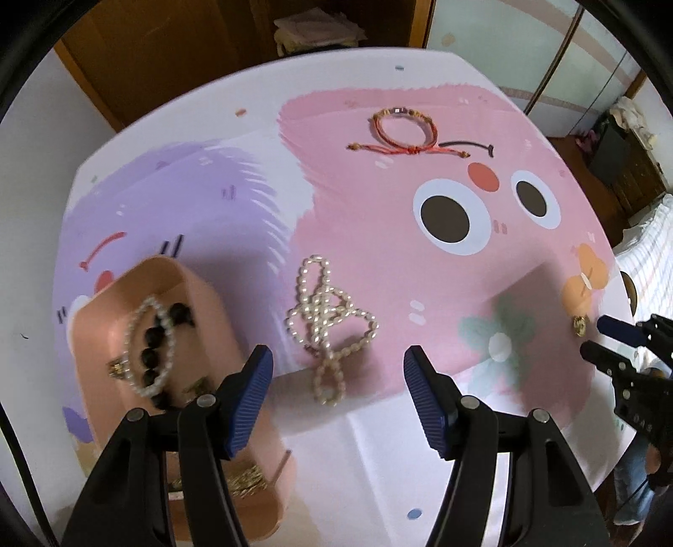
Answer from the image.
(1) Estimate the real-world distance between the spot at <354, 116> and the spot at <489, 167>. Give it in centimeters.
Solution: 13.8
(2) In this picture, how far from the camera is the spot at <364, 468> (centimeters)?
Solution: 13.6
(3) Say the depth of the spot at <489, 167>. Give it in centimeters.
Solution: 19.6
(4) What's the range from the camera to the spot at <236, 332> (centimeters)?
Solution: 16.1
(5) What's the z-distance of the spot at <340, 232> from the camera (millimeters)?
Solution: 178
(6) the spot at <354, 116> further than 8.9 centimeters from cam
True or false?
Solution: true
